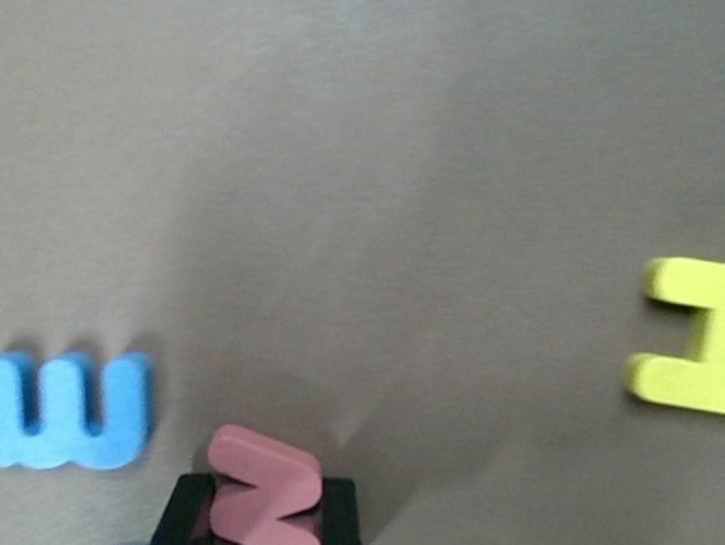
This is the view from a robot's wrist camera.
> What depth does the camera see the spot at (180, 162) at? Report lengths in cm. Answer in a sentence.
From the lens, the spot at (180, 162) is about 15.2 cm away.
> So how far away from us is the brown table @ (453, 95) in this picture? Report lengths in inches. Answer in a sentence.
The brown table @ (453, 95) is at a depth of 5.9 in.
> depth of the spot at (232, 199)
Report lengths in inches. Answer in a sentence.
The spot at (232, 199) sits 6.0 in from the camera.
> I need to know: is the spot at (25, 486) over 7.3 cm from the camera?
yes
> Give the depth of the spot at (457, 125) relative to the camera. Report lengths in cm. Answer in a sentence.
In this image, the depth of the spot at (457, 125) is roughly 15.1 cm.
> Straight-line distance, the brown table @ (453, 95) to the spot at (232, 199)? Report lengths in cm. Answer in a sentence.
A string stretched from the brown table @ (453, 95) to the spot at (232, 199) would measure 5.1 cm.
